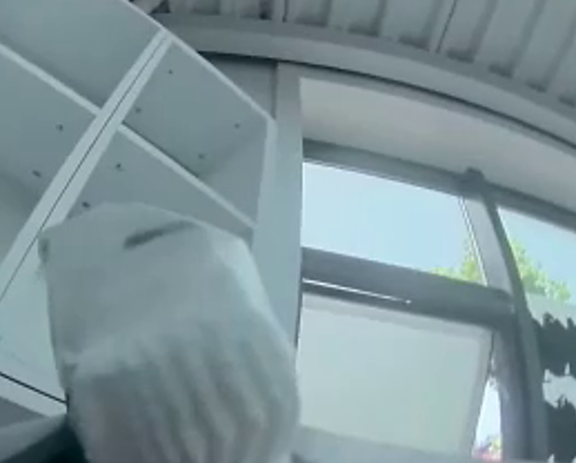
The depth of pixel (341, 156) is 5 ft.
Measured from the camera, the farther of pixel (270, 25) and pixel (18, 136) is pixel (270, 25).
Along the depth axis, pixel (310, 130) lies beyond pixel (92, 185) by 4 ft.
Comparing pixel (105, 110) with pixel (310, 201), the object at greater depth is pixel (310, 201).
